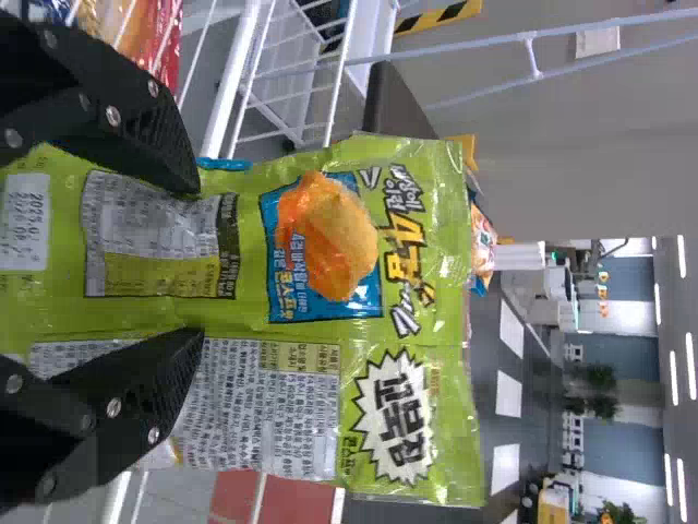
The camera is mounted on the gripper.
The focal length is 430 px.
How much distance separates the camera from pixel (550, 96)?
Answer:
129.1 cm
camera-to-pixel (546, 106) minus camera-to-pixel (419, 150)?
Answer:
110.9 cm
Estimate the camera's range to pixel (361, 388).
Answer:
16.4 cm
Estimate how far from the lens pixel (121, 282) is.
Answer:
16.7 cm
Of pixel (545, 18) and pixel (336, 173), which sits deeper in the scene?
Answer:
pixel (545, 18)
